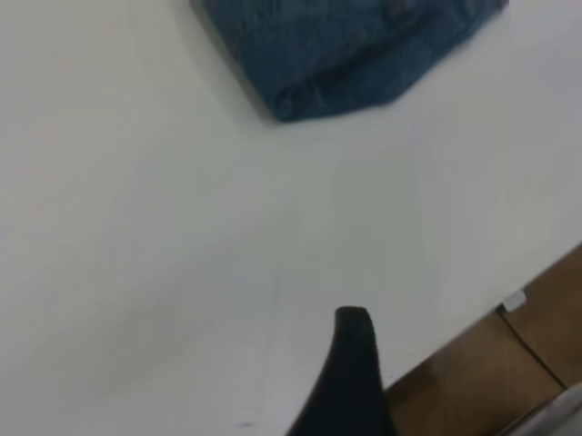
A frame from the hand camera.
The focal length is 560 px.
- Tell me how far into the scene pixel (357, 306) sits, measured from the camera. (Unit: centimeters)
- Pixel (357, 306) appears at a camera distance of 42.3 cm.
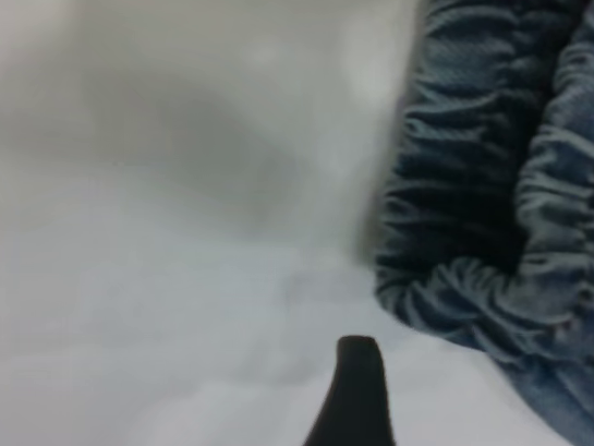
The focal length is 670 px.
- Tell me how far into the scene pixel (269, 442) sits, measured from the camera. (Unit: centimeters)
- Pixel (269, 442) appears at a camera distance of 17.8 cm.
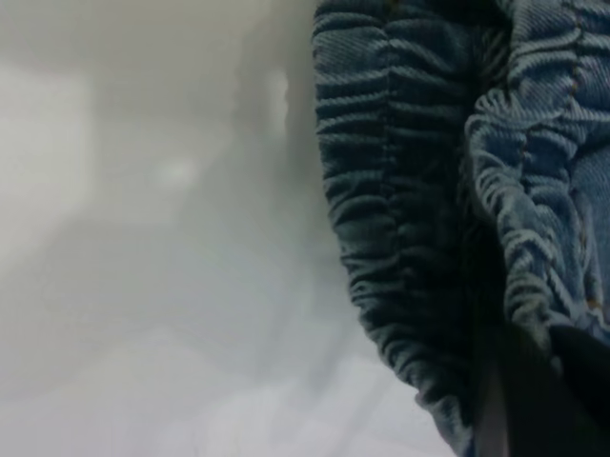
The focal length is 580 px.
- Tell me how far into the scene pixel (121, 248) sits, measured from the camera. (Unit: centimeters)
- Pixel (121, 248) appears at a camera distance of 17.1 cm.
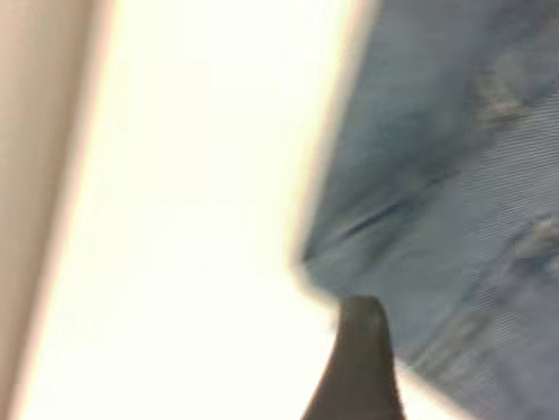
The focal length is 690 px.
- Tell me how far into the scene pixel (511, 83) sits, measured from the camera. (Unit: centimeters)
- Pixel (511, 83) appears at a camera distance of 23.4 cm.
